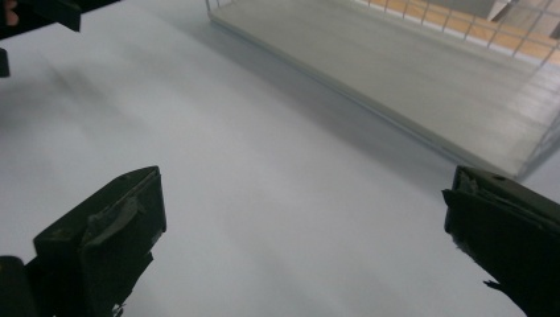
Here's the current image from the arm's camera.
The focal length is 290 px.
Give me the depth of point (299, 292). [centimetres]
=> 17.9
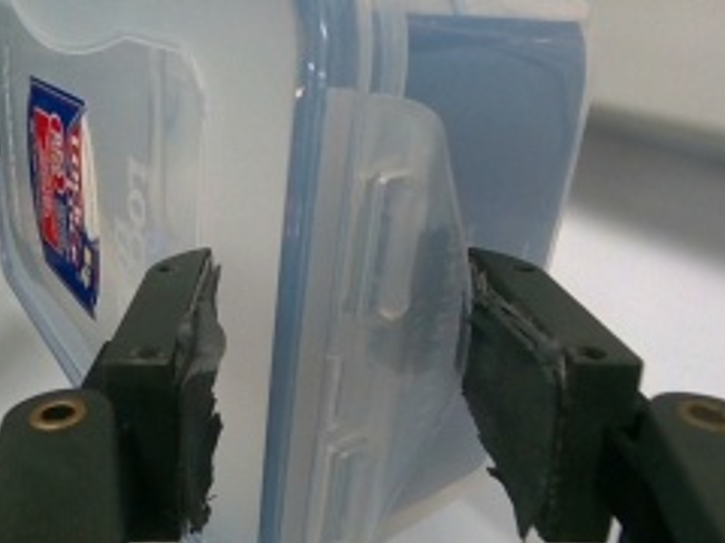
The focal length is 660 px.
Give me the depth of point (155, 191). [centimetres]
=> 15.4
